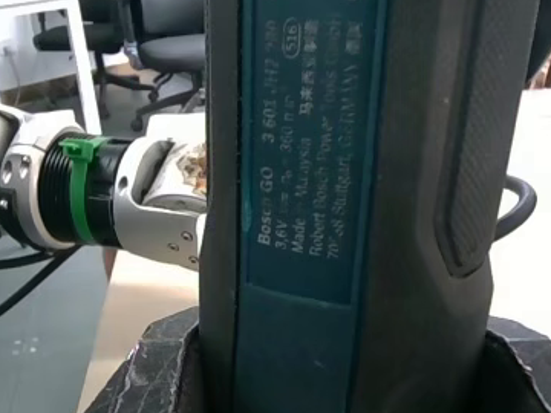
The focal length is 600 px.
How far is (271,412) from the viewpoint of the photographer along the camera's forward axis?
0.07 m

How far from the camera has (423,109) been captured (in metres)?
0.06

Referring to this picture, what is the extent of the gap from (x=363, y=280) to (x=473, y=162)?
0.054 ft

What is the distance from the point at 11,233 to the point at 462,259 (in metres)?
0.28

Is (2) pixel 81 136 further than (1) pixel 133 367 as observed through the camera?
Yes

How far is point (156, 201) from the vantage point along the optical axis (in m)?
0.27

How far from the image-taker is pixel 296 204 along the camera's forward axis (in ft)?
0.20

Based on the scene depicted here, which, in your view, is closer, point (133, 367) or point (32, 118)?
point (133, 367)

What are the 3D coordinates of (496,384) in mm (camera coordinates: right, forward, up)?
(28, 74, -23)

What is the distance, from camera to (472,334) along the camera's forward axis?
7.0 cm

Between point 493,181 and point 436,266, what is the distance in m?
0.01

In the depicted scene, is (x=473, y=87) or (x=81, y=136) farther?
(x=81, y=136)

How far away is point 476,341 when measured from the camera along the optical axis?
0.237 ft

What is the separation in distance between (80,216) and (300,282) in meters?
0.24

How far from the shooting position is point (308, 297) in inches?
2.54

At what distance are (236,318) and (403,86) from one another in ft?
0.10

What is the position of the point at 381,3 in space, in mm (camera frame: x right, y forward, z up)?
(10, 58, 19)

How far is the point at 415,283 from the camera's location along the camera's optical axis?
0.06 metres

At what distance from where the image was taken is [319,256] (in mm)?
63

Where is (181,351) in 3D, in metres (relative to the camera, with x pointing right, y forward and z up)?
(-0.012, 0.074, -0.018)
